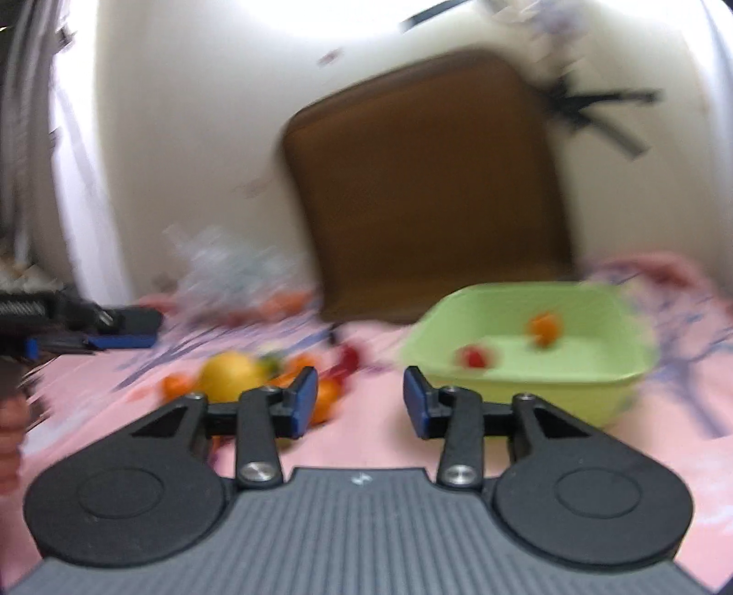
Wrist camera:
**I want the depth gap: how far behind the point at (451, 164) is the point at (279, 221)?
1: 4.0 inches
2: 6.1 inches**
2

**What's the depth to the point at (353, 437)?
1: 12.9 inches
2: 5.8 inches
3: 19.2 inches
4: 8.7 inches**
4

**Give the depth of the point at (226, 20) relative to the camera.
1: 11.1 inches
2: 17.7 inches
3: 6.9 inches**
2

